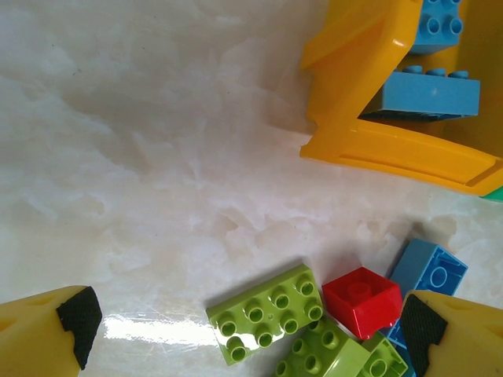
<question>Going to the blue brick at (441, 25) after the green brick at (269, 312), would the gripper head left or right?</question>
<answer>right</answer>
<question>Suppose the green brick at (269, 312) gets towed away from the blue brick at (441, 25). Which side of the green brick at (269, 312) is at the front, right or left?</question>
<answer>left</answer>
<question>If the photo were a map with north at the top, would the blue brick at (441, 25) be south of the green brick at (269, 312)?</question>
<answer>no</answer>
